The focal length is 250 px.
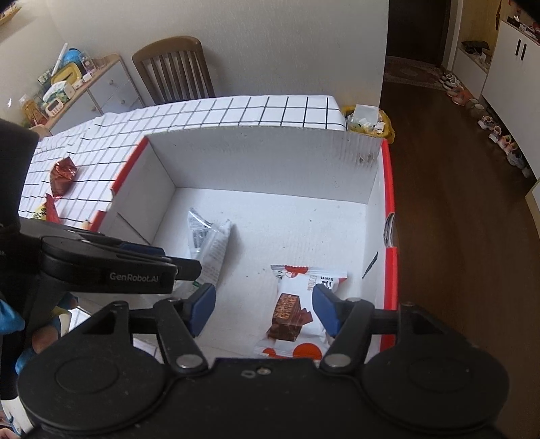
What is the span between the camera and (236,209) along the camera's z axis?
323mm

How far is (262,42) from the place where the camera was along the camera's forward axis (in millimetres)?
872

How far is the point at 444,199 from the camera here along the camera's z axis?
109.0 cm

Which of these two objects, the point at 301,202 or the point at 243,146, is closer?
the point at 243,146

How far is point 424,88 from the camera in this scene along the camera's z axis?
5.377 ft

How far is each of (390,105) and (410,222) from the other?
3.394 feet

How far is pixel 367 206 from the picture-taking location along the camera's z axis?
0.293 metres

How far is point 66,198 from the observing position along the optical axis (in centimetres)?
41.7

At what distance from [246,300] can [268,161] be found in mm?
155

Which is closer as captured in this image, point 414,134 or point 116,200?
point 116,200

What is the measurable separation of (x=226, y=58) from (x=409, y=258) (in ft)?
4.028

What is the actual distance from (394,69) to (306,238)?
2450 millimetres

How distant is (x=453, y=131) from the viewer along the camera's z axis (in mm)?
1337

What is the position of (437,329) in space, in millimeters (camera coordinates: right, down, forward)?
(59, 34, 66)

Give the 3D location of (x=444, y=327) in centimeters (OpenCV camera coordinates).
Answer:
(6.2, 3.4, 6.6)

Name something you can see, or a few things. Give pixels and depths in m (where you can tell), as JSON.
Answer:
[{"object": "plain cream wall", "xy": [287, 44], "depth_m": 0.868}, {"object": "brown wooden slat-back chair", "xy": [173, 69], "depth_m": 0.991}, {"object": "dark wood floor", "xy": [449, 188], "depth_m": 1.115}, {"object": "dim doorway", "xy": [416, 28]}]

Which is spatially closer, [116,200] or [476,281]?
[116,200]

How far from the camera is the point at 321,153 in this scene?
9.81 inches
